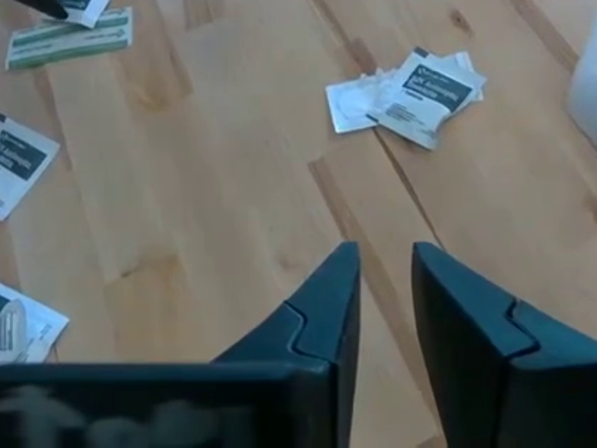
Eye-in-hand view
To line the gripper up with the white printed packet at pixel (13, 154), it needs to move 22.3 centimeters left.
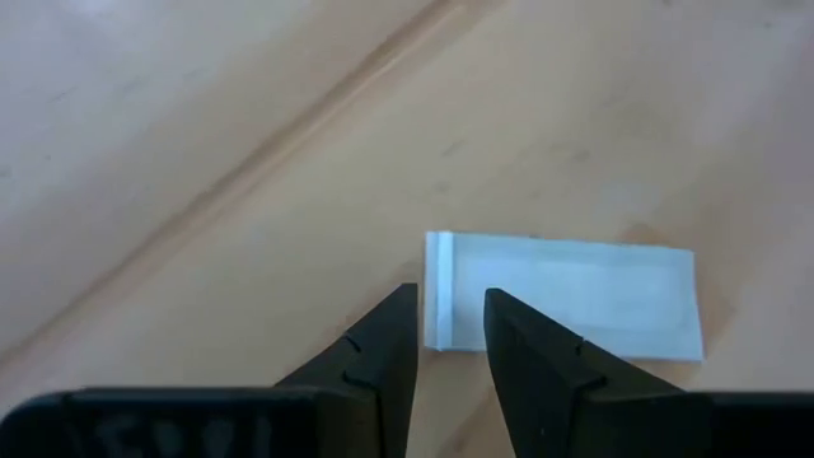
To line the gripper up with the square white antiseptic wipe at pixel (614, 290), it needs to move 5.5 centimeters right.
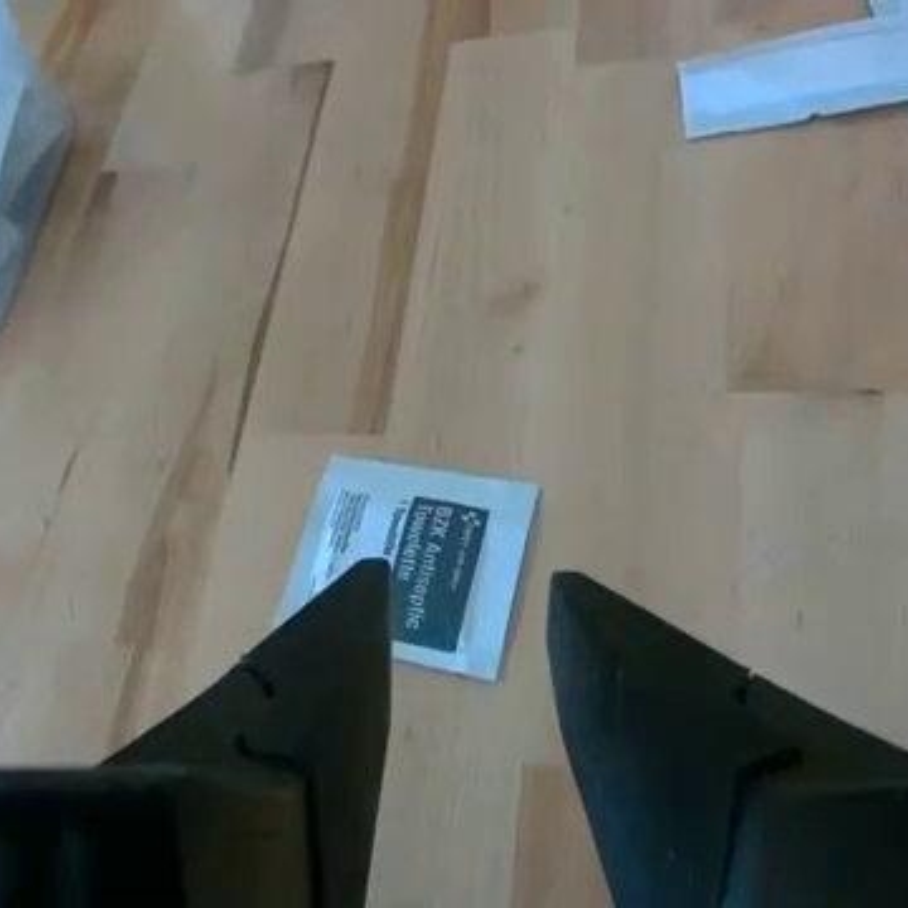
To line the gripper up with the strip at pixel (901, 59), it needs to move 13.3 centimeters right.
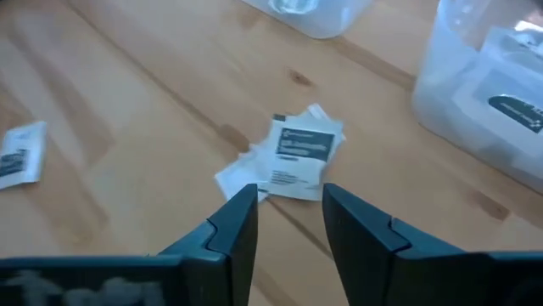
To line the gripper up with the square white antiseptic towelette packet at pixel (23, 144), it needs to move 22.9 centimeters left.
